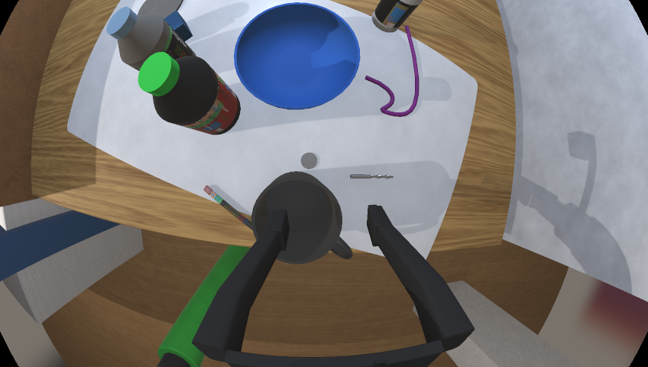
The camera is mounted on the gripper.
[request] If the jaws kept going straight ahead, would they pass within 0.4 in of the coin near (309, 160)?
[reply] No.
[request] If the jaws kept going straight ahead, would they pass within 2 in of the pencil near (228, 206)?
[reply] No.
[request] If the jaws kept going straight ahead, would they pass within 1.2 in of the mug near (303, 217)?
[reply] No.
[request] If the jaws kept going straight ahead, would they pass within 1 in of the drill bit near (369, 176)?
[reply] No.
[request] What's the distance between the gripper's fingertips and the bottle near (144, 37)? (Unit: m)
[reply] 0.242 m.
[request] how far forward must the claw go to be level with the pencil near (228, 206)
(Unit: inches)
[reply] 2.9 in.
